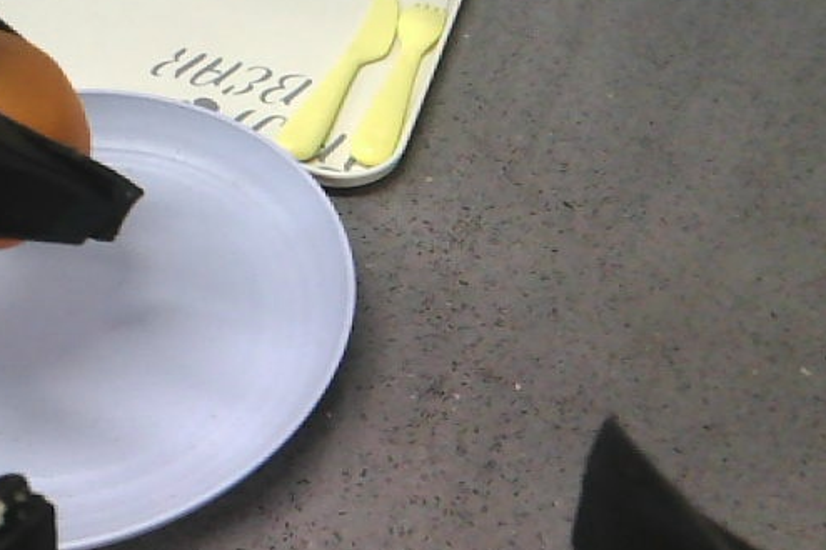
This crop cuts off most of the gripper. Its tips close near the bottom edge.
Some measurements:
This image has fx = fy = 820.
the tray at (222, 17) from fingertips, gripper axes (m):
0.047 to the left, 0.058 up and 0.409 forward
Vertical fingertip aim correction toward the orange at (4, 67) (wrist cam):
up
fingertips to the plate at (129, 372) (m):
0.213
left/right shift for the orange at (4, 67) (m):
0.092 to the left
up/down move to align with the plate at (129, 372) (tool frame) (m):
0.066 down
